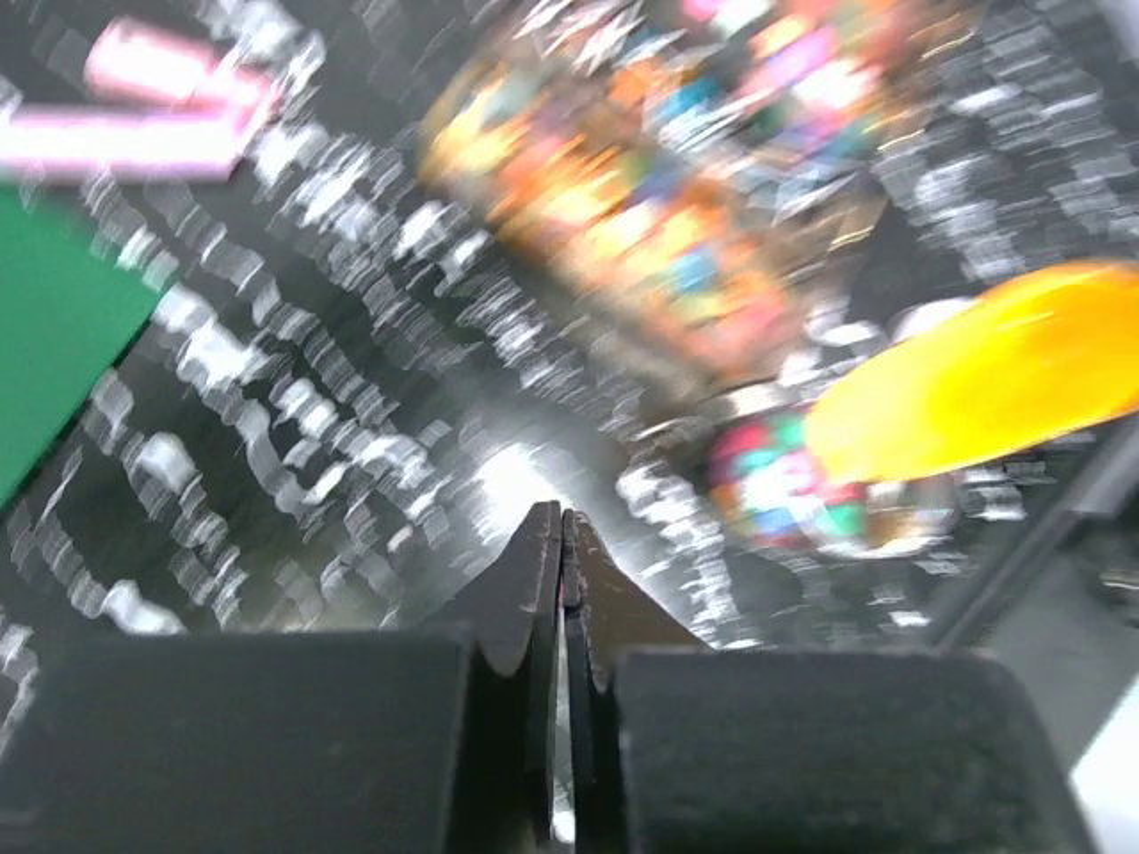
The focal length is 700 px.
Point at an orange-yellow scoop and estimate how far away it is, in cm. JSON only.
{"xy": [1034, 365], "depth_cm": 24.8}
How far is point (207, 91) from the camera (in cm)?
35.6
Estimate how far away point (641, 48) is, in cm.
41.7
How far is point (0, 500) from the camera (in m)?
0.323
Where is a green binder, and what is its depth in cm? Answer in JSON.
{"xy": [73, 310], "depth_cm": 33.7}
